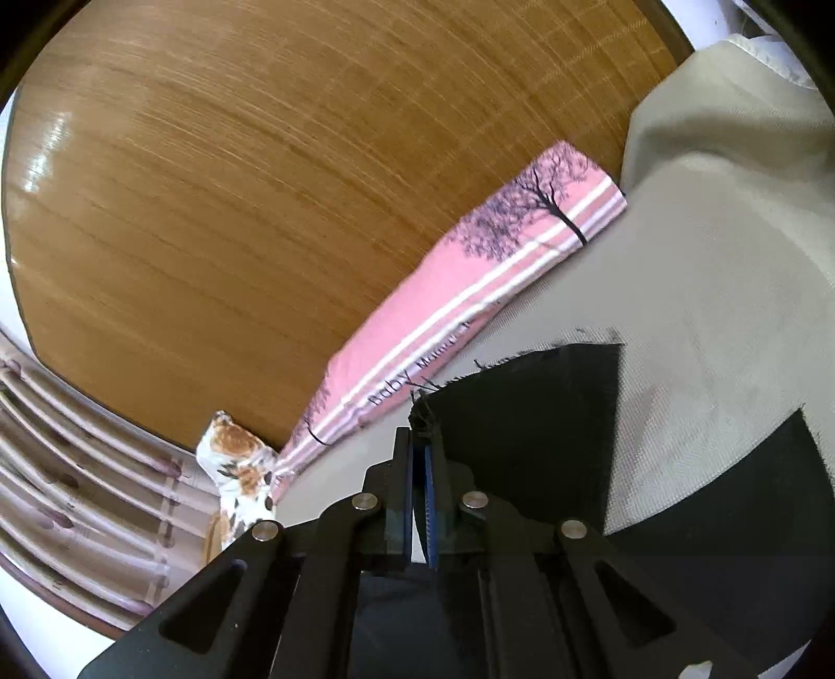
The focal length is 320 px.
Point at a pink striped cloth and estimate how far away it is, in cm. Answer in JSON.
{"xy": [543, 215], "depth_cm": 34.5}
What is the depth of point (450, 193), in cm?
46.6
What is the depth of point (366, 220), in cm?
49.5
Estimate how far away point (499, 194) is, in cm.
39.4
